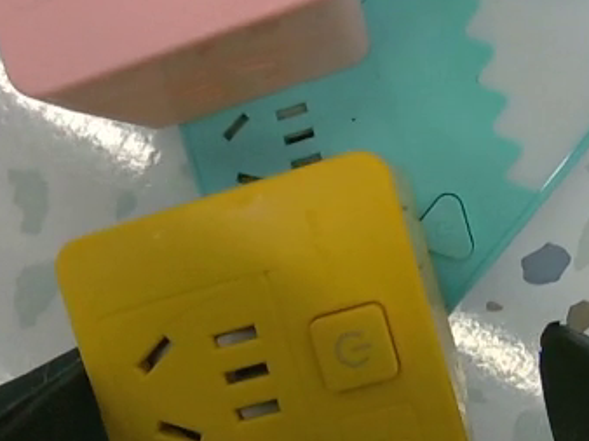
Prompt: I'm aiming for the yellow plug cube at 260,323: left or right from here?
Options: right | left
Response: left

